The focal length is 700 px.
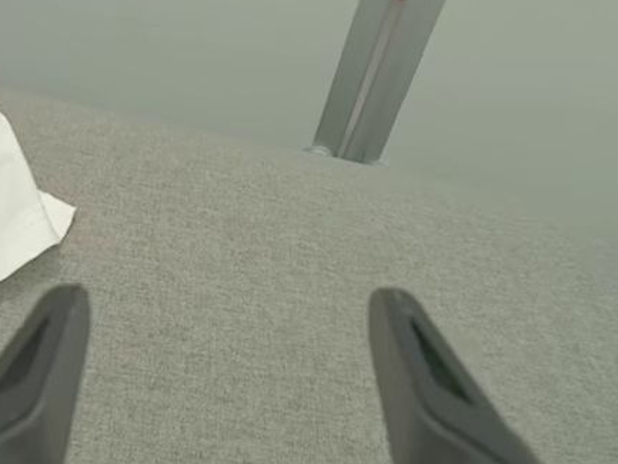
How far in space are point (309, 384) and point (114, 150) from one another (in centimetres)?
18.9

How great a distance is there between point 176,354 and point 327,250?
11.4cm

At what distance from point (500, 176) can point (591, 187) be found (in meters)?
0.110

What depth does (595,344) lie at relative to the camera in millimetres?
346

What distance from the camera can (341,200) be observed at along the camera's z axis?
0.405 m

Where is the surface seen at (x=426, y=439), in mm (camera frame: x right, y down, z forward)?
(14, 24, 83)

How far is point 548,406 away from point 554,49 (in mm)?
546

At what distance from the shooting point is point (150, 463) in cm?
21.4

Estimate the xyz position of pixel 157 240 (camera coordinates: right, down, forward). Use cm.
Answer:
(-6.9, 0.4, 31.2)

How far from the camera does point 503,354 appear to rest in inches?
12.45

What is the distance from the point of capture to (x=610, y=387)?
32.1 cm

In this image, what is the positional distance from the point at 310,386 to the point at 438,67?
0.558 metres

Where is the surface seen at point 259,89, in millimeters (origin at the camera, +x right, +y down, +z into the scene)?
(-54, -152, 753)

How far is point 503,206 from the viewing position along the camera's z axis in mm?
478

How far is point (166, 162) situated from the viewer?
0.384m

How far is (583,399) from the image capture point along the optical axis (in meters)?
0.308

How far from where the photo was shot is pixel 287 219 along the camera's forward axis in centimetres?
36.4
